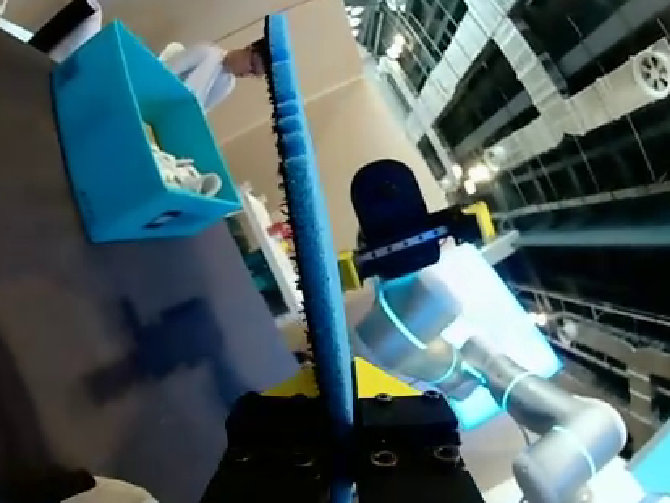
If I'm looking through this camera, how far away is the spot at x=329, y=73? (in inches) Depth: 98.1 in.
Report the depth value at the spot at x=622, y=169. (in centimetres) The camera is 339.0 cm from the spot at x=622, y=169.
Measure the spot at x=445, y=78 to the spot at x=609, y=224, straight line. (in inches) Estimated: 150.7 in.
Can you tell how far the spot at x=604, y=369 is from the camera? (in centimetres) Approximately 459.6 cm.
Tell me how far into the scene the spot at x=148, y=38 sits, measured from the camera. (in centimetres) Somewhere near 154.8 cm.
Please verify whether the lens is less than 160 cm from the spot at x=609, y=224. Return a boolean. False
